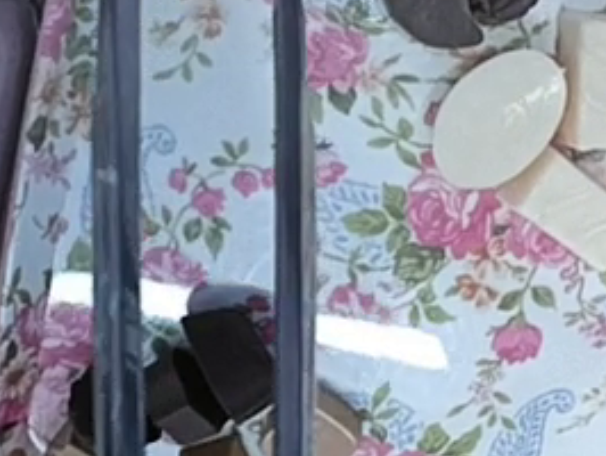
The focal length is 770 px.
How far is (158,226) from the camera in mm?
212

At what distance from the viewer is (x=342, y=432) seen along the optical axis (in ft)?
0.729

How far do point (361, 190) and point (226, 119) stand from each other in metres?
0.041

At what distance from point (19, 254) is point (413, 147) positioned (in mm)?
111

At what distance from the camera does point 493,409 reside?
9.14 inches

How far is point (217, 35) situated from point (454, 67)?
0.205ft

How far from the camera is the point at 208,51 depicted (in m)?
0.197

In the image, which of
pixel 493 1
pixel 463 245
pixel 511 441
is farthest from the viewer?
pixel 511 441

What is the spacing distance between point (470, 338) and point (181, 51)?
0.116m

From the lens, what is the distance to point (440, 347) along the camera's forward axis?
0.736ft

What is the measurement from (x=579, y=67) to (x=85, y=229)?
141 millimetres

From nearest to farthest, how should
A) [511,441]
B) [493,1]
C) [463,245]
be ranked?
1. [493,1]
2. [463,245]
3. [511,441]

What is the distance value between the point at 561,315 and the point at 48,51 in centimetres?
16.2

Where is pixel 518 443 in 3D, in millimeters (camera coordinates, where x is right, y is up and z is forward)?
(70, -68, 237)

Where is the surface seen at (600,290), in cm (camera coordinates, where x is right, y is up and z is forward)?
(8.9, -1.8, 22.0)

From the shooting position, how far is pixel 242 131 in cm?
20.4

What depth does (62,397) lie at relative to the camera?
0.231m

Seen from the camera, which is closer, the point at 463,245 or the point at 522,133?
the point at 522,133

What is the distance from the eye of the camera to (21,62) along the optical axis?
189mm

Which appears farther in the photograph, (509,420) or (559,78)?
(509,420)

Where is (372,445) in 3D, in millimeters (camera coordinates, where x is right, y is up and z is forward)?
(23, -68, 236)

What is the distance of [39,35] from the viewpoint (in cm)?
20.1
